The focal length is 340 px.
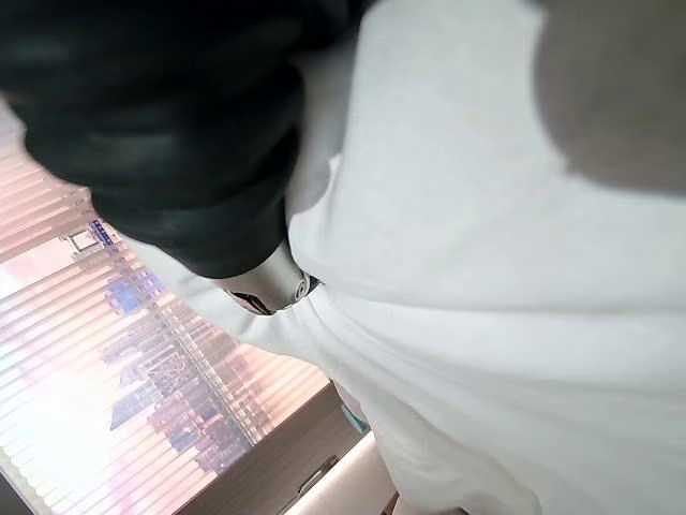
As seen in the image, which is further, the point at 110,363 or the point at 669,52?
the point at 110,363

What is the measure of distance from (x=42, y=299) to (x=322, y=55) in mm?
1332

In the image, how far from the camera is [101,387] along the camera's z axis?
1127 millimetres

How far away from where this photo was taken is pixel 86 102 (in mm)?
72

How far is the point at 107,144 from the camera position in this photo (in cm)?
7.1

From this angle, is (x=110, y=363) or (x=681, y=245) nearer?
(x=681, y=245)

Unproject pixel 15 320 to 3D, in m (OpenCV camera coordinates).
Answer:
(-0.956, 0.142, 1.038)

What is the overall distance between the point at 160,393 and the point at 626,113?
138.0 centimetres

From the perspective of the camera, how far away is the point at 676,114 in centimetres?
7.8

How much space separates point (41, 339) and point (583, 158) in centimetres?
139.0

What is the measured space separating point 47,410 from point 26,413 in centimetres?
5.7

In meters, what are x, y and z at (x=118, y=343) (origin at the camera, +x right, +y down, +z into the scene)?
(-0.702, 0.236, 1.145)

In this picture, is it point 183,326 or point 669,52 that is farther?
point 183,326

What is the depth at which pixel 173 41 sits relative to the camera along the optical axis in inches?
2.75

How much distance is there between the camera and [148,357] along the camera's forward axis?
1183 mm

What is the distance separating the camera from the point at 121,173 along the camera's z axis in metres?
0.075

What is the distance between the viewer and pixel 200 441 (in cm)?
126.1

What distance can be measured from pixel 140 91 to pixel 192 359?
1299mm

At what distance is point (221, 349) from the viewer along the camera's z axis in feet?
4.216

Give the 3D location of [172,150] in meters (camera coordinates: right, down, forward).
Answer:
(-0.037, -0.029, 0.081)

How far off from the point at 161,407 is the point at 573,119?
1388 millimetres
